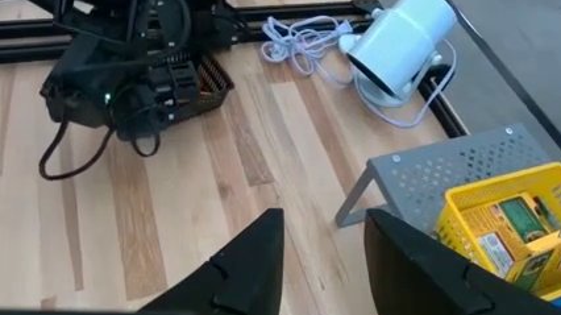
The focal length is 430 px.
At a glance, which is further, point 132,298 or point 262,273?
point 132,298

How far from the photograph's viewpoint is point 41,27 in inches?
26.58

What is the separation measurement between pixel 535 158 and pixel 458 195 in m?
0.184

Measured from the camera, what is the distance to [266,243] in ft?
0.271

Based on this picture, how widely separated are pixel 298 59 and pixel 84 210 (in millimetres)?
430

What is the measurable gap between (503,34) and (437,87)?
221.4cm

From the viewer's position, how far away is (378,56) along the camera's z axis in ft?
2.112

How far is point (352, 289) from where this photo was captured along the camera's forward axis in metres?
0.539

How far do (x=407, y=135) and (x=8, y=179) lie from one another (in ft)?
1.919

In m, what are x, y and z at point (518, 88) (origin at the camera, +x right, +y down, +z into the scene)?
(1.281, -0.369, 2.264)

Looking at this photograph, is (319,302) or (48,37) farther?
(48,37)

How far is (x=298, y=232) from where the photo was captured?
57.2 cm

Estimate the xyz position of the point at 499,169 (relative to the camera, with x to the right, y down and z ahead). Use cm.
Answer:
(25.5, 1.4, 49.0)

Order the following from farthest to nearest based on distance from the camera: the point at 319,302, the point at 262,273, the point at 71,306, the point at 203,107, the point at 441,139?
1. the point at 441,139
2. the point at 203,107
3. the point at 319,302
4. the point at 71,306
5. the point at 262,273

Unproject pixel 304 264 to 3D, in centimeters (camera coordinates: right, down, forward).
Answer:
(3.1, 13.6, 54.8)

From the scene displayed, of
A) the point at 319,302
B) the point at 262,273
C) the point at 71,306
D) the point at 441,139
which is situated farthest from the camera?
the point at 441,139

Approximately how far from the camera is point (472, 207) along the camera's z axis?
16.50 inches

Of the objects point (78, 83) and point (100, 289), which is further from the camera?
point (100, 289)

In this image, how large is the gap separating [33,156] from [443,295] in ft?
2.020

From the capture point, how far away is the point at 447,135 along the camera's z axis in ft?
2.371

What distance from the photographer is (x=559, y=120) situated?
7.170 feet

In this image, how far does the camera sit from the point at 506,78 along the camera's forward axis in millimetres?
2296

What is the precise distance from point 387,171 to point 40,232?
414 millimetres
